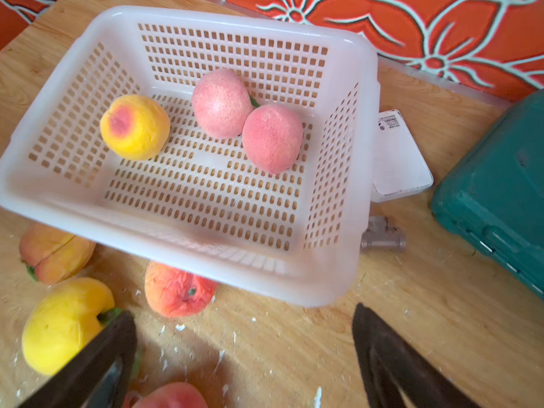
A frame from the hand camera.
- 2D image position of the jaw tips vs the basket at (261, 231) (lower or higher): lower
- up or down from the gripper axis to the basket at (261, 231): down
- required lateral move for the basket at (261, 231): right
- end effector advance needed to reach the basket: 7.2 in
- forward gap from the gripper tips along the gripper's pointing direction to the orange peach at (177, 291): 3.9 in
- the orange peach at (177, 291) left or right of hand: left
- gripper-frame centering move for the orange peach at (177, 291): 2.5 in left and 3.9 in down
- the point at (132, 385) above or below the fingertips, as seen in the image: below
